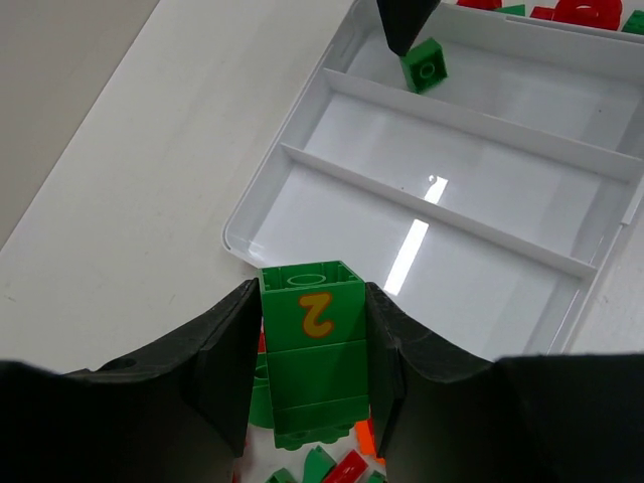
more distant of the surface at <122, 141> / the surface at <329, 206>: The surface at <122, 141>.
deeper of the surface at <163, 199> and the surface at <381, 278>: The surface at <163, 199>.
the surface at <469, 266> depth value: 303 mm.
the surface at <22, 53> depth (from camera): 426 mm.
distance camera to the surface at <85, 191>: 468 mm.
